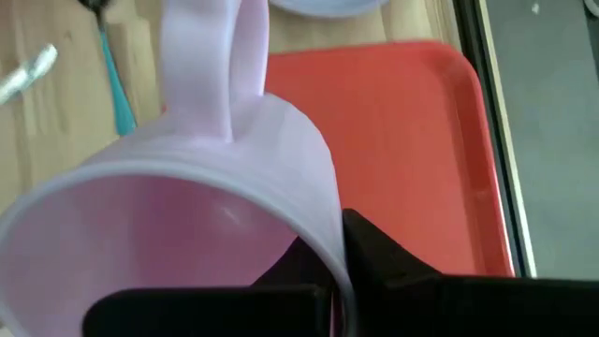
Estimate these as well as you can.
### Which is the more distant of the tray at (412,131) and the handle at (215,65)?
the tray

### What's the straight distance from the tray at (412,131) over to the mug at (188,233)?
291 millimeters

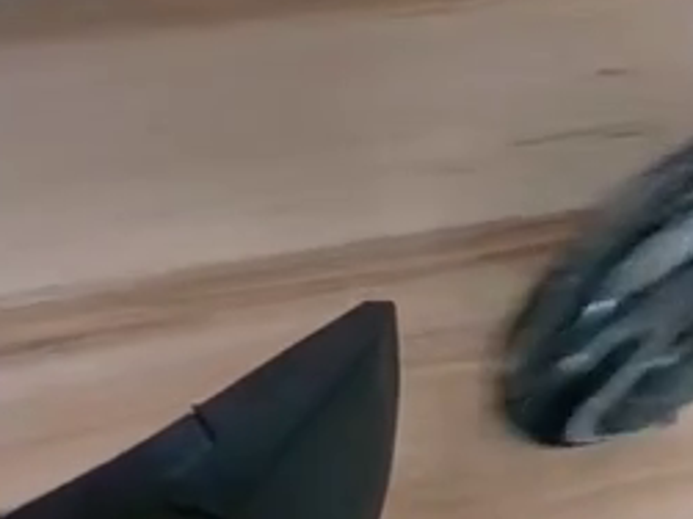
### Which is the more distant of the surface at (354,390) and the blue-handled spoon at (675,269)?
the blue-handled spoon at (675,269)

### What's the straight distance from the surface at (354,390) over to the surface at (70,202)?
54 millimeters

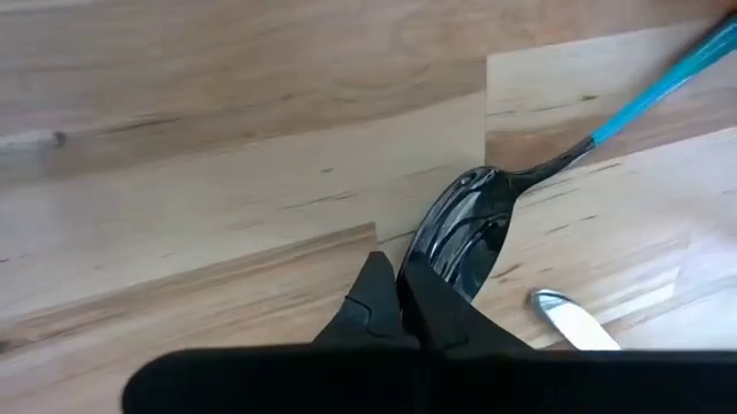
### Which is the more distant of the dark metal bowl at (466,231) and the surface at (229,102)?
the dark metal bowl at (466,231)

### What's the straight distance from the surface at (100,140) over to the dark metal bowl at (466,231)?
96 millimeters

